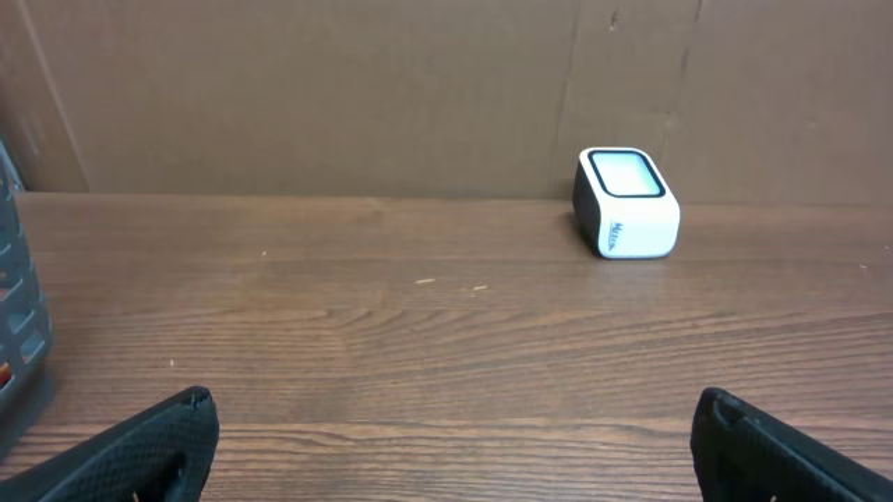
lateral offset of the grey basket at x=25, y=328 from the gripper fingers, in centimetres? 24.7 cm left
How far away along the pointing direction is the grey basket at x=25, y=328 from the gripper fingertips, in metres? ~0.145 m
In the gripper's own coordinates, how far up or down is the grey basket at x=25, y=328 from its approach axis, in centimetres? 8.3 cm down
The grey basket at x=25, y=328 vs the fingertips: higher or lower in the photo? higher
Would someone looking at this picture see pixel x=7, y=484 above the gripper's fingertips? no
